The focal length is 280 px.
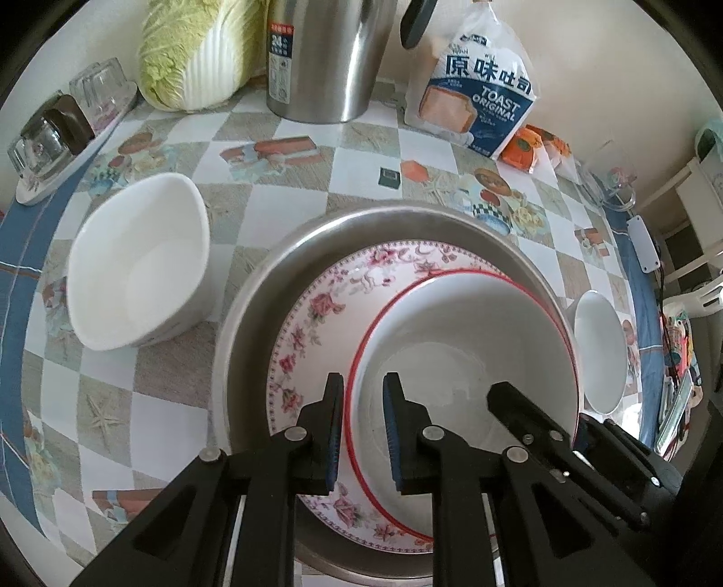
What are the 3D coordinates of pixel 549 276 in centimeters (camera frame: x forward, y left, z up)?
(25.1, -20.6, 3.7)

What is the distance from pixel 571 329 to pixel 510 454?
15.2 cm

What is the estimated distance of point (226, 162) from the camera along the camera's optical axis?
214 mm

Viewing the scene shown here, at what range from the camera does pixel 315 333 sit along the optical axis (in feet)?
0.48

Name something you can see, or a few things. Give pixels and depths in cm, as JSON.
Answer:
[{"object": "red-rimmed bowl", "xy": [475, 343], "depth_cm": 14.7}, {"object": "bench", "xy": [280, 199], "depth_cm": 21.2}]

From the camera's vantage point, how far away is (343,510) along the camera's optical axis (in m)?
0.11

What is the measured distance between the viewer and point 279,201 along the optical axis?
21.1 centimetres

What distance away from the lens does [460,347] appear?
0.494 ft

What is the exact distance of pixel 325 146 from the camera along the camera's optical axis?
24.0 cm

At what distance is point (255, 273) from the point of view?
0.440ft

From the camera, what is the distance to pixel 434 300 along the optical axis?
0.12 meters

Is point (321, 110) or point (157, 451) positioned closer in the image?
point (157, 451)

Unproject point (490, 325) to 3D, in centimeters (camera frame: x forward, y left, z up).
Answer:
(13.6, -6.9, -0.8)

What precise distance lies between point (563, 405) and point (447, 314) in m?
0.08

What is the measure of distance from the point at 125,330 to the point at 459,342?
235 mm

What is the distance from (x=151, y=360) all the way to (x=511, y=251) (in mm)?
272

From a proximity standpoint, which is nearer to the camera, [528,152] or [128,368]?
[128,368]

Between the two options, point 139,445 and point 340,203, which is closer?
point 139,445
